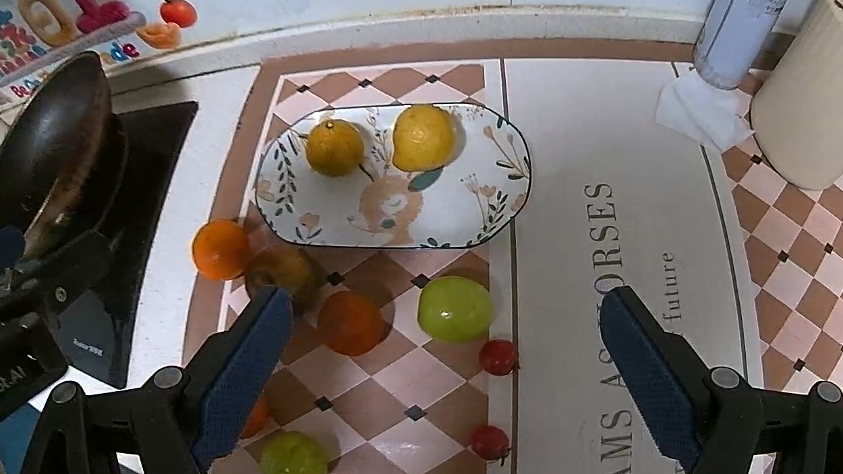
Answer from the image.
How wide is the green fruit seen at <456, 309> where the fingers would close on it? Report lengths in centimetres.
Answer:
5.9
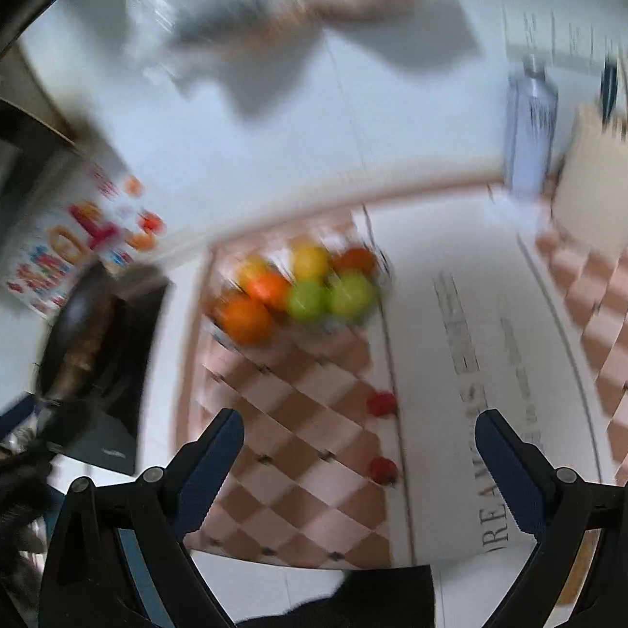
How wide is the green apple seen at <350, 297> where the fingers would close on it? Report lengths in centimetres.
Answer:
5.8
